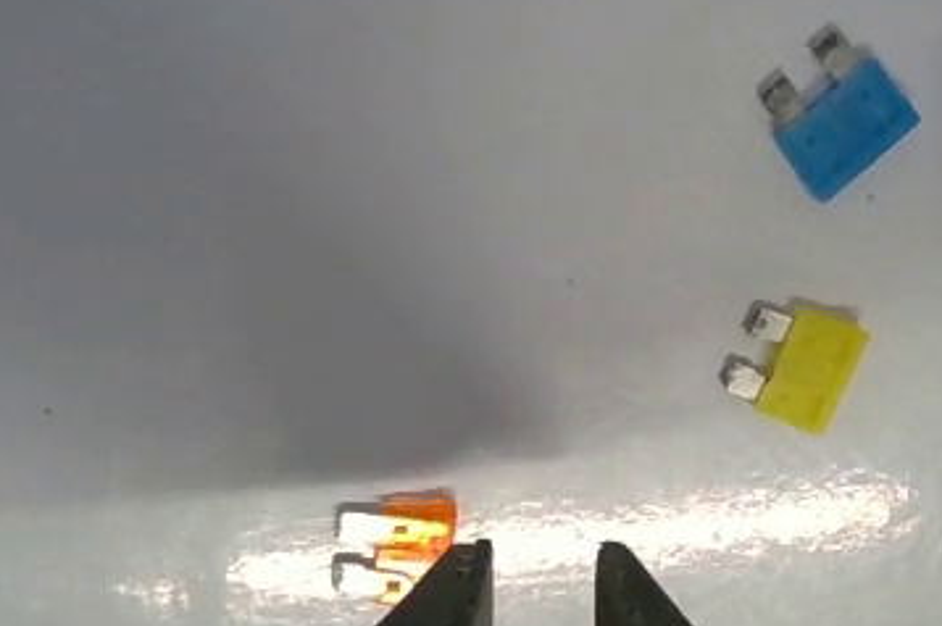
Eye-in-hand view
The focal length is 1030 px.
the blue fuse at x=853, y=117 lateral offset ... right by 52 mm
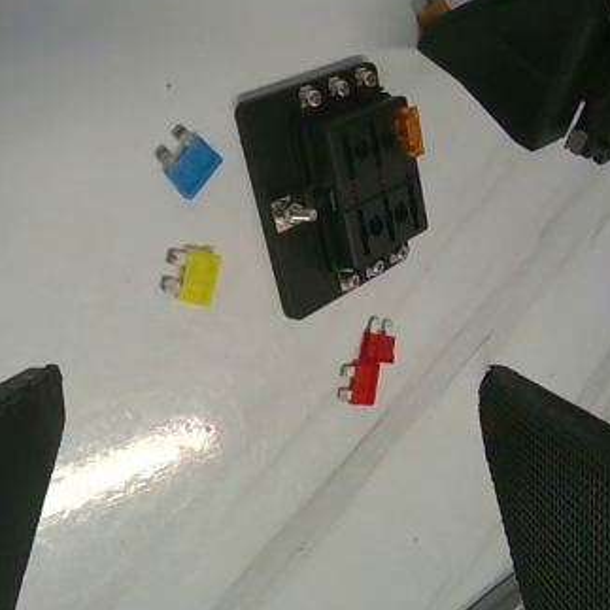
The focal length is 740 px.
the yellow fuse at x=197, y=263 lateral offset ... left by 19 mm
